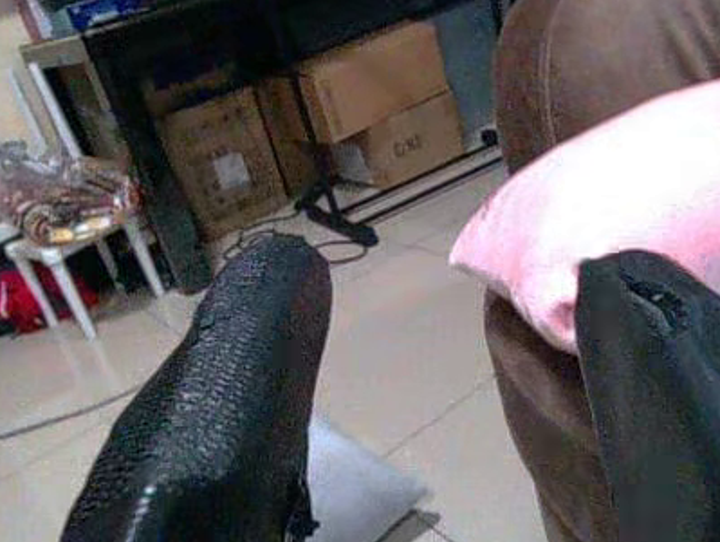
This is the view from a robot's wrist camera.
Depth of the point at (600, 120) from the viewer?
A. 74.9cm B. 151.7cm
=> A. 74.9cm
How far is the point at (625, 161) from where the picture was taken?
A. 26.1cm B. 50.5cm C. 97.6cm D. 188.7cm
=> B. 50.5cm
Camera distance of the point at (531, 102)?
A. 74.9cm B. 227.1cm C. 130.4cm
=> A. 74.9cm
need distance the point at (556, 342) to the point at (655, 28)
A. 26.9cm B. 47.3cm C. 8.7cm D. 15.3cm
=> B. 47.3cm
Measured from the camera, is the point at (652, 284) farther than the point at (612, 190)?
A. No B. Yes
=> A. No
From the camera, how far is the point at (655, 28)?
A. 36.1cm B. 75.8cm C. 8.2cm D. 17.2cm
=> B. 75.8cm
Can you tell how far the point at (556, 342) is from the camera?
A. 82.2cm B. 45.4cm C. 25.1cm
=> B. 45.4cm
